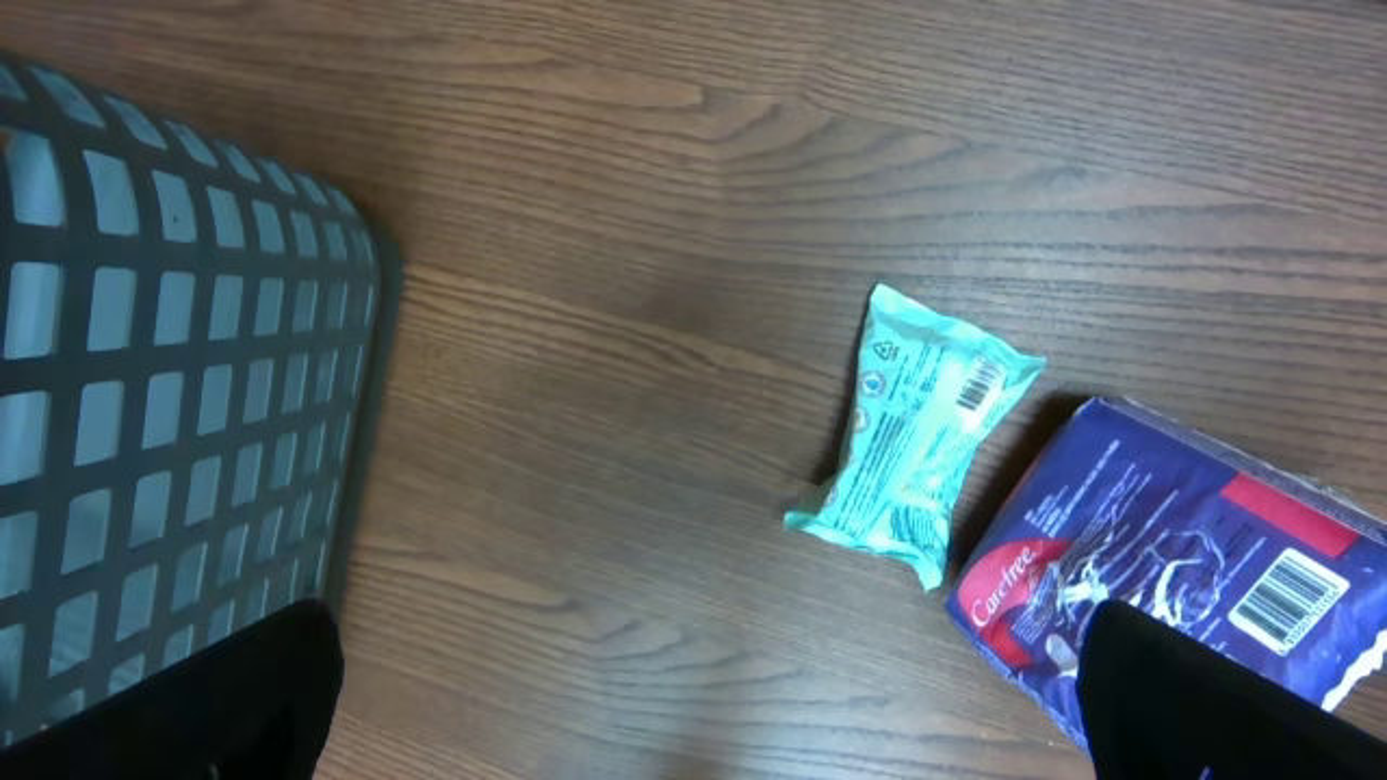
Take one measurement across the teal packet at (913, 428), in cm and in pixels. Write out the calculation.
Real size ≈ 12.1 cm
Endpoints: (859, 550), (962, 320)
Size in the image = sqrt((962 - 859)^2 + (550 - 320)^2) = 252 px
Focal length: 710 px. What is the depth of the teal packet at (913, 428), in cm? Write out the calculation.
Depth = focal length * real size / size in the image = 710 * 12.1 / 252 = 34.1 cm
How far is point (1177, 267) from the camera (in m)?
0.326
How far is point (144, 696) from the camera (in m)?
0.068
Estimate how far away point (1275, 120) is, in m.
0.313
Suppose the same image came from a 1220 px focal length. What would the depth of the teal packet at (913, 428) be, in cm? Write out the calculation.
Depth = focal length * real size / size in the image = 1220 * 12.1 / 252 = 58.6 cm
